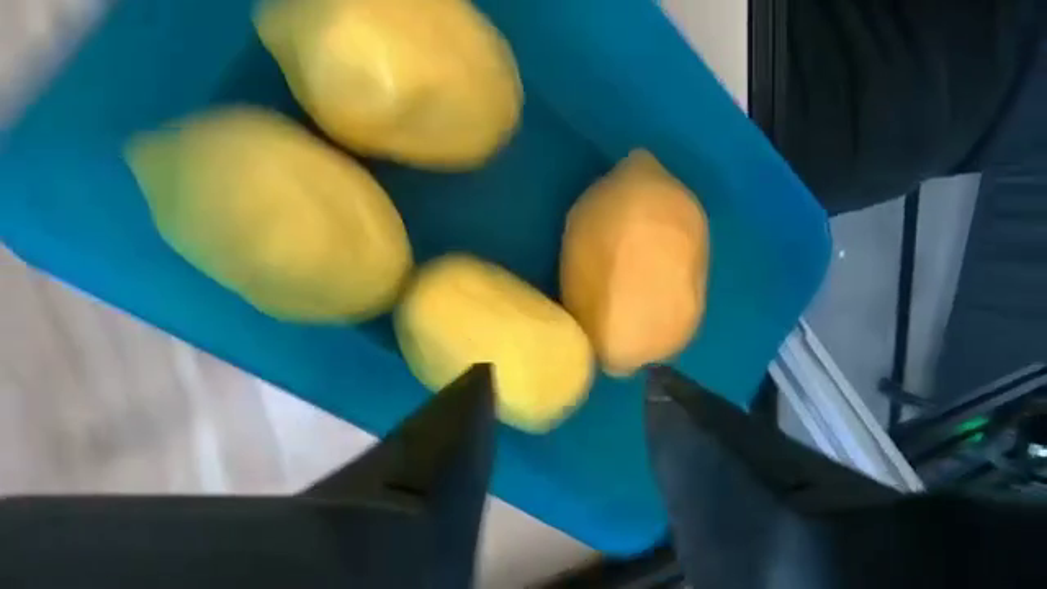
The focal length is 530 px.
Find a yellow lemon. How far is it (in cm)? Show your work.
Pixel: (274, 213)
Edge pixels: (221, 284), (316, 139)
Size in the image = √((316 − 221)² + (284 − 139)²) = 173 px
True size ≈ 3.9 cm
Depth = focal length × true size ÷ size in the image = 530 × 3.9 ÷ 173 = 11.9 cm
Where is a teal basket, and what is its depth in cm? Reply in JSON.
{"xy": [624, 89], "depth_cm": 17.5}
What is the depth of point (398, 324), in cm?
13.8
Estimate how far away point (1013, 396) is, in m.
0.36
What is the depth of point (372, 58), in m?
0.12
